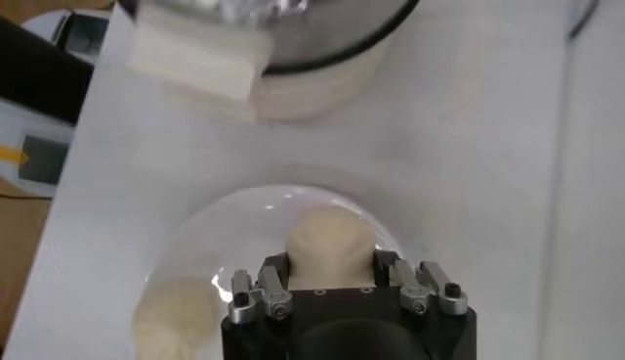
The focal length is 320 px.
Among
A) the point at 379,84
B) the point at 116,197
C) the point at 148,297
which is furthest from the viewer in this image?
the point at 379,84

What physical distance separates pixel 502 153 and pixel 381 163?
6.51 inches

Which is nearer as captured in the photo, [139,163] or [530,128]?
[139,163]

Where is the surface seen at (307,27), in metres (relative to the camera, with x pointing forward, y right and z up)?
(0.264, -0.007, 0.130)

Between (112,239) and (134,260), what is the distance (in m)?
0.036

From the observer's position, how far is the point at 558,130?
43.0cm

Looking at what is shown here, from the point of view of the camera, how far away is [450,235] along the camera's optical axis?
0.404 metres

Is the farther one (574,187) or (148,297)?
(574,187)

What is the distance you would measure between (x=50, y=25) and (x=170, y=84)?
1.046 m

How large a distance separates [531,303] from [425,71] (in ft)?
1.068

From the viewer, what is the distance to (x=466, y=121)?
425mm

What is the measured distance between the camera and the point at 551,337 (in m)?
0.392

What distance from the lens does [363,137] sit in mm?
411

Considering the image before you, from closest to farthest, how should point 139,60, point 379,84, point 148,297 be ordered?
point 139,60 → point 148,297 → point 379,84

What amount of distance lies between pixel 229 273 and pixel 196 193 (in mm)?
103

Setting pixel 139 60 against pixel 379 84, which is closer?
pixel 139 60

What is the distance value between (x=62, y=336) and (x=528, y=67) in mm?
668

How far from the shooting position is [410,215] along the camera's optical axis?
40.4 cm

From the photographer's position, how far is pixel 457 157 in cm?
41.8

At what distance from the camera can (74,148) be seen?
37.9 cm

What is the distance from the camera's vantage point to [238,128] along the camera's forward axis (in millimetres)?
399

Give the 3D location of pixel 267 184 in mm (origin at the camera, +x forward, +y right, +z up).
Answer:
(394, -59, 2)

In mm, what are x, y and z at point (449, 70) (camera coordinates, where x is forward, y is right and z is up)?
(431, 181, 155)
